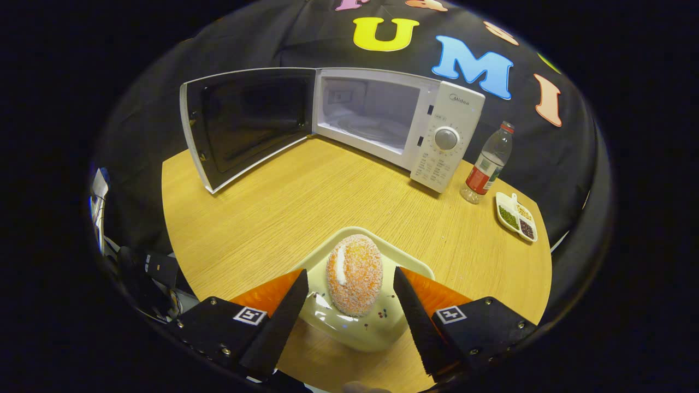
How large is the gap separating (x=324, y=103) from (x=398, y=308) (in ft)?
1.710

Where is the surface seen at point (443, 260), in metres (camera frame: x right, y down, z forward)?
(0.139, 0.103, 0.222)

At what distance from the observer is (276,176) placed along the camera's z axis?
1.039 feet

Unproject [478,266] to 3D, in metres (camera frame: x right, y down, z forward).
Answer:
(0.212, 0.124, 0.214)

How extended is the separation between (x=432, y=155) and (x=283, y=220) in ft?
0.927

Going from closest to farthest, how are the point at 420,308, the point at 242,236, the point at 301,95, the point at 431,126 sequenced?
the point at 420,308 → the point at 242,236 → the point at 431,126 → the point at 301,95

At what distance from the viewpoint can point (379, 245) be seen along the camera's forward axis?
221 millimetres

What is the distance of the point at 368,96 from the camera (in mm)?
351

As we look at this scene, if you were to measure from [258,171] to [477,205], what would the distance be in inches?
19.59

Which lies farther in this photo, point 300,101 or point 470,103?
point 300,101

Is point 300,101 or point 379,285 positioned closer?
point 379,285

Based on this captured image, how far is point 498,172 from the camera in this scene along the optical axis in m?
0.265

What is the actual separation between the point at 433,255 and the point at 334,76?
463 mm

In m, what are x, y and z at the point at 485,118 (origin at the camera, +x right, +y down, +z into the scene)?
(0.529, -0.363, 0.459)

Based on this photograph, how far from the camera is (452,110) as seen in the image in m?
0.214

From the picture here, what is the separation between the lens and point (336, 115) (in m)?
0.450

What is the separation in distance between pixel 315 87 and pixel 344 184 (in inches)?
12.33

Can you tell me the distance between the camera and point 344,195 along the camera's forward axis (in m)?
0.302

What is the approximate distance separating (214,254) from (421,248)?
0.980 ft

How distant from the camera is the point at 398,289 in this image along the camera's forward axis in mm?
128

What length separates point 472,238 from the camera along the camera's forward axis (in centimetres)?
25.8

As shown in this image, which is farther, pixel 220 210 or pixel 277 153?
pixel 277 153

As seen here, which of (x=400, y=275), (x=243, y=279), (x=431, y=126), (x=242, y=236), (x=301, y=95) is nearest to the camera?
(x=400, y=275)
